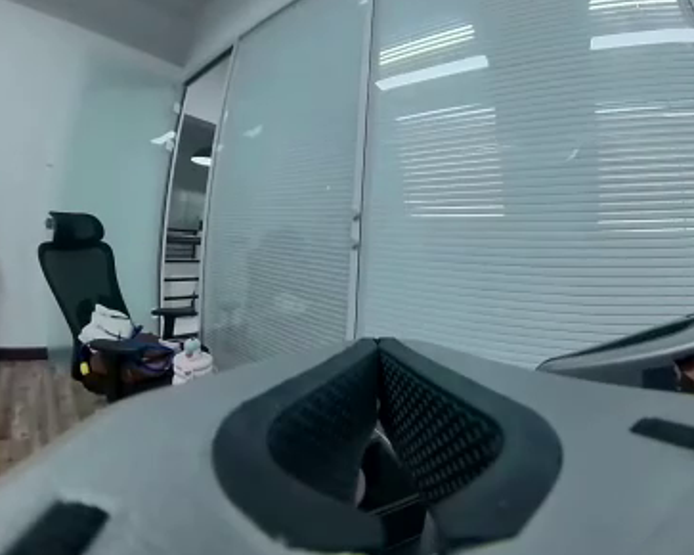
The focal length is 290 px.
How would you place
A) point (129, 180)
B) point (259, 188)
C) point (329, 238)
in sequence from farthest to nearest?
point (129, 180), point (259, 188), point (329, 238)

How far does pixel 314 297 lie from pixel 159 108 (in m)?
2.31

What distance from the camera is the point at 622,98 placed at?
43.6cm

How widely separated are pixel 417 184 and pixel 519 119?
1.151 ft

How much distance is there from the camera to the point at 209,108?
90.66 inches

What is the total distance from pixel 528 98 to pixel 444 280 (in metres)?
0.57

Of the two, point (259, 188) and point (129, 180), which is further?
point (129, 180)

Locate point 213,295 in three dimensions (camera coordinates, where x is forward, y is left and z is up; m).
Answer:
(1.609, 0.754, -0.124)

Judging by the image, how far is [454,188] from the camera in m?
0.75

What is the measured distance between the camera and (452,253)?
0.78 m

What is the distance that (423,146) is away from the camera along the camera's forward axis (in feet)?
2.59

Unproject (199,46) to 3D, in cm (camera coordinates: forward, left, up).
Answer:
(182.4, 134.2, 188.1)

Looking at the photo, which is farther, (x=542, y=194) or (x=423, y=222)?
(x=423, y=222)

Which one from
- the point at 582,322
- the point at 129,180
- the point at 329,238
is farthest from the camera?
the point at 129,180

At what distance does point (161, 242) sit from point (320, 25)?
219.1 cm

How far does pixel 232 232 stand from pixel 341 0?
1.27 metres

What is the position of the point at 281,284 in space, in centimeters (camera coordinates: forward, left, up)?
(122.2, 27.1, -3.2)

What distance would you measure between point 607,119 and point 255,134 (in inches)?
56.84

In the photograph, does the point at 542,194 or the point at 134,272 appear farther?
the point at 134,272

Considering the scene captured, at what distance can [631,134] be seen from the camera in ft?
1.46

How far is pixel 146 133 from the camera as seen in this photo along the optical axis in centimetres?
198.6

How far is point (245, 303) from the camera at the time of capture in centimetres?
139.9

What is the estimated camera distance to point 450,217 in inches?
30.27
